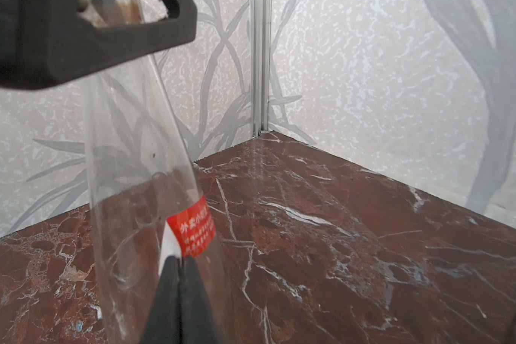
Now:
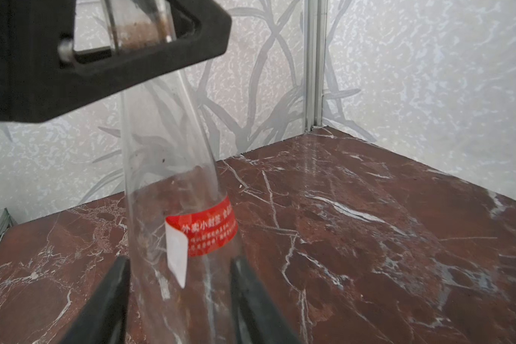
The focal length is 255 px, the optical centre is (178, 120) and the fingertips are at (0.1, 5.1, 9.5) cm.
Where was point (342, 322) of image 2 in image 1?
[304, 338]
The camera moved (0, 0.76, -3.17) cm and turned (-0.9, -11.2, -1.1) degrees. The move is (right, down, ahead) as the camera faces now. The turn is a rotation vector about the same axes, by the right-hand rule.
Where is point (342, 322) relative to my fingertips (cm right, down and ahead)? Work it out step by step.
Match in image 1: (304, 338)
Lens distortion: small
Without the rotation = (304, 338) rotated by (0.9, 11.2, 1.1) degrees = (366, 361)
Shift in y = 361 - 322 = 39 px
Pixels from centre = 361 - 120 = 241 px
Depth = (focal length * move down - pixels from centre * move ahead) / shift = (255 * 0.76 - 241 * (-3.17)) / 39 = (193.8 - (-763.97)) / 39 = 957.77 / 39 = 24.6 cm
Right of the camera ≈ 15.9 cm
Down from the camera ≈ 18.2 cm
Offset = (right, down, depth) - fingertips = (15.9, 18.2, 24.6) - (0.1, 5.1, 9.5) = (15.8, 13.1, 15.1) cm
If I closed now, would that point be between the fingertips? no
